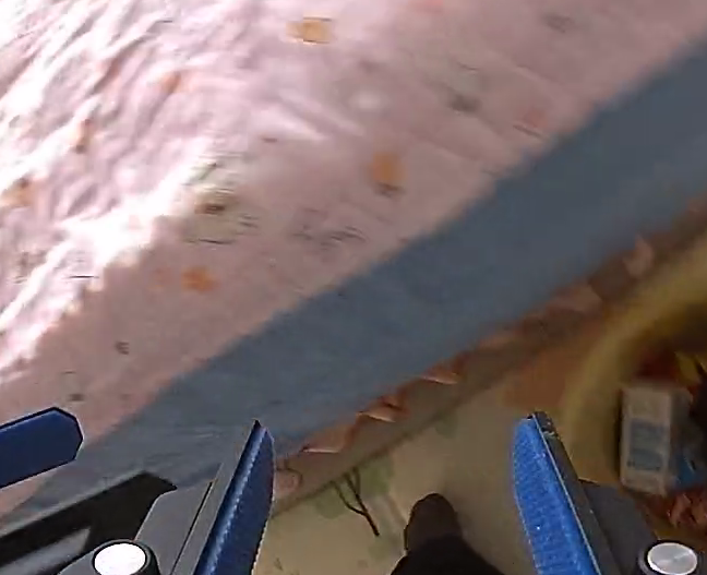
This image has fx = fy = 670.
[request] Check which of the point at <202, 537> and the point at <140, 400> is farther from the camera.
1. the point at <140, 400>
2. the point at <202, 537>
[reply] 1
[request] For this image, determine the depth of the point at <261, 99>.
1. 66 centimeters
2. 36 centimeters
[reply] 2
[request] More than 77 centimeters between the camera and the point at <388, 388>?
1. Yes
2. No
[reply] 2
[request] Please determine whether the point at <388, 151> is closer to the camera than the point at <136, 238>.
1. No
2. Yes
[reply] 2
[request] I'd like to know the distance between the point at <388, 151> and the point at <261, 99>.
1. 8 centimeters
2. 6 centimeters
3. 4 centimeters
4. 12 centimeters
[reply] 1
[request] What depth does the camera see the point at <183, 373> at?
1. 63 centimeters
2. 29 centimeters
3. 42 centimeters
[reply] 3
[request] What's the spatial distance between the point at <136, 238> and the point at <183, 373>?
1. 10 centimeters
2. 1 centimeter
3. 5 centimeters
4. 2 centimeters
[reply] 1
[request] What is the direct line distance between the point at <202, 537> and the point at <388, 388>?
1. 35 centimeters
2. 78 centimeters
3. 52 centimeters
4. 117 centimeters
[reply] 3
